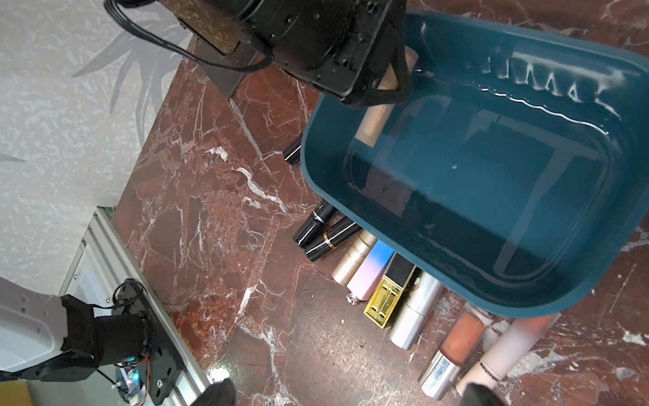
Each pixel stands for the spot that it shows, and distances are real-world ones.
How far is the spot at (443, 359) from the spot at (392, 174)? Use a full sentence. The estimated distance from the spot at (392, 174) to the spot at (443, 359) is 16.3cm.
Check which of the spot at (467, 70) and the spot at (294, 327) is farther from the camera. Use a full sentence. When the spot at (467, 70) and the spot at (294, 327) are compared by camera distance, the farther is the spot at (294, 327).
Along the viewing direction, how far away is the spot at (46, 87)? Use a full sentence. From the lens, the spot at (46, 87) is about 55.3cm away.
